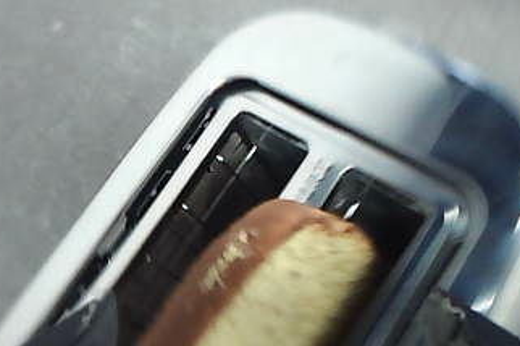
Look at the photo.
Q: 0.3 meters forward along the gripper axis — would that still leave it short of the toaster? Write 1 for yes and 0 for no.
A: 0
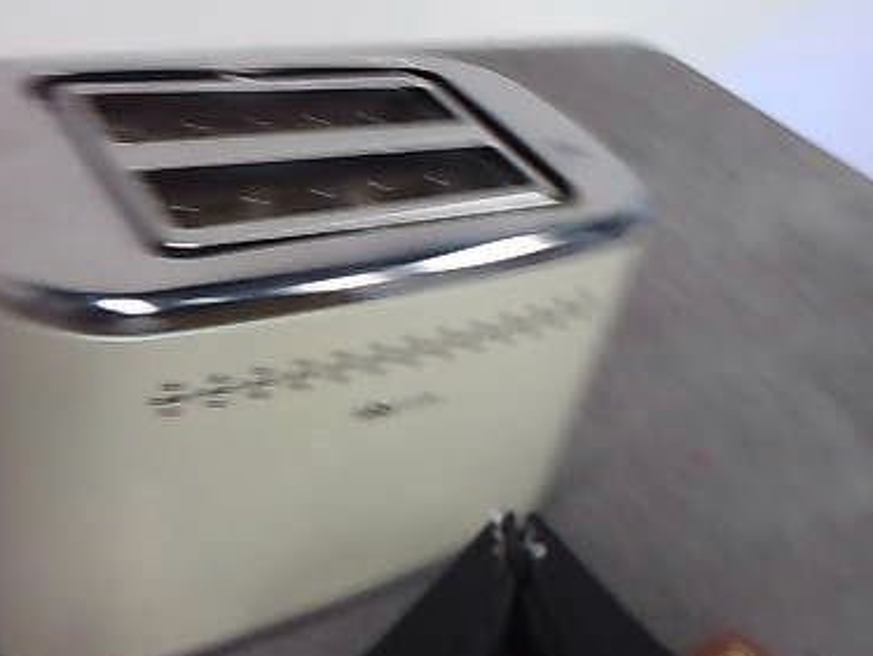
Q: 0.1 meters forward along the gripper axis — would that still leave it short of the toaster? Write 1 for yes and 0 for no.
A: 1
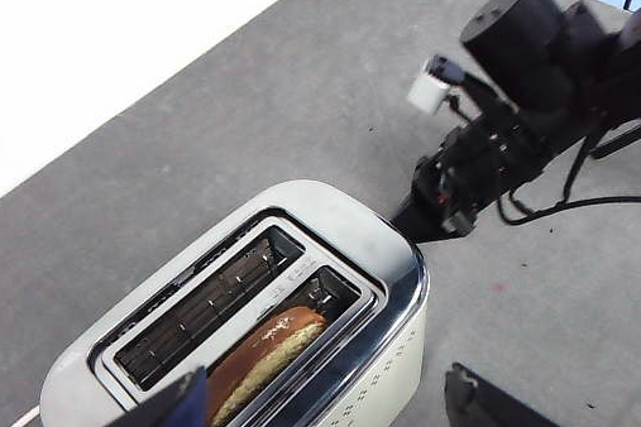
Q: 0.1 meters forward along the gripper axis — would that still leave it short of the toaster? Write 1 for yes and 0 for no.
A: 1
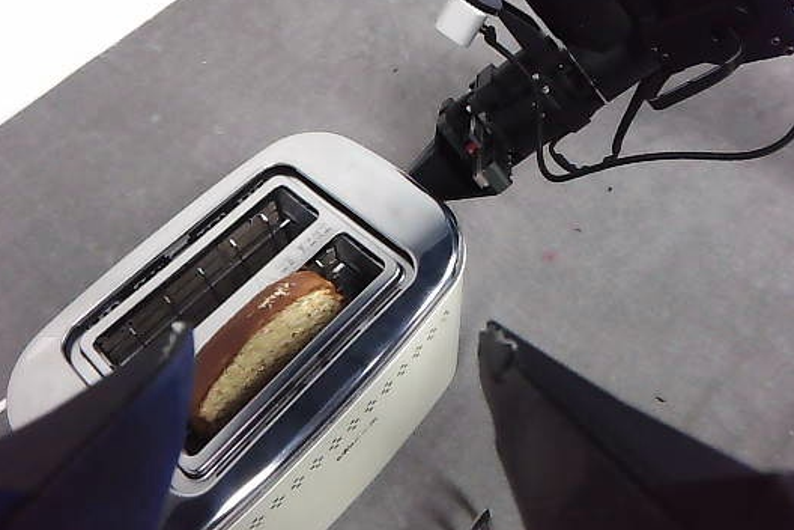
Q: 0.4 meters forward along the gripper axis — would that still leave it short of the toaster? Write 1 for yes and 0 for no.
A: 0
